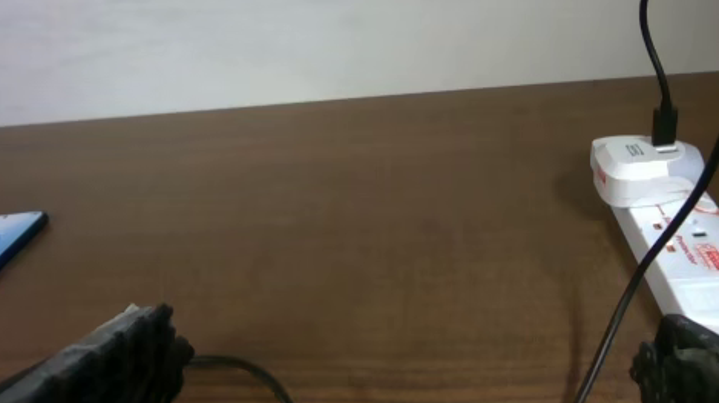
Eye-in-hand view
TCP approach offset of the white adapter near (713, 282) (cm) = 15
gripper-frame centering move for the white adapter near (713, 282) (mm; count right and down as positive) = (168, 114)
